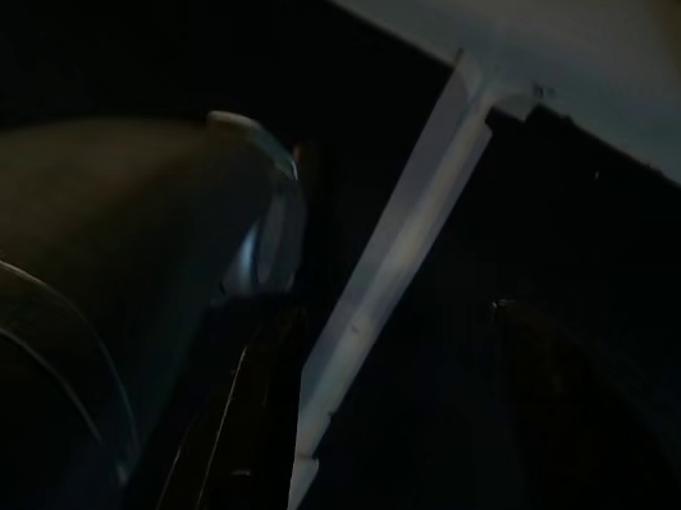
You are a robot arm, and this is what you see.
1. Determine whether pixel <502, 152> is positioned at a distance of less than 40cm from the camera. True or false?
false
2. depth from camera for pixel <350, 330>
57.0cm
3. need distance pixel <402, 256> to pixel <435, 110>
15.9cm
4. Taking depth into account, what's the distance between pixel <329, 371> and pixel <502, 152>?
30.3cm
